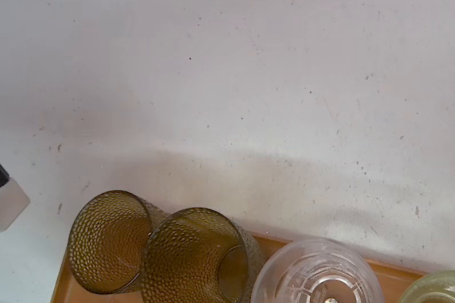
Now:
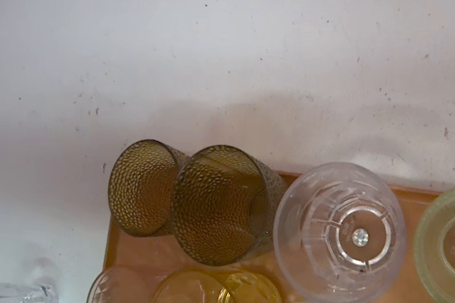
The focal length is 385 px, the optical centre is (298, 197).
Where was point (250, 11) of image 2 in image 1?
[234, 70]
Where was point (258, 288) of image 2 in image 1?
out of view
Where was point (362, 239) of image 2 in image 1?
out of view
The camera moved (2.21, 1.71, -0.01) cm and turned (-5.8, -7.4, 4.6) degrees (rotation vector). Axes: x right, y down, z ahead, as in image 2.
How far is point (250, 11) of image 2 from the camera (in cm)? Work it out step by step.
Same point in image 1: (234, 70)
Lens distortion: small, but non-square pixels can throw off triangulation
Estimated depth ~ 37.8 cm
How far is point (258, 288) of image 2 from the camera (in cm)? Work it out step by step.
Same point in image 1: out of view, so can't triangulate
Estimated depth ~ 34.3 cm
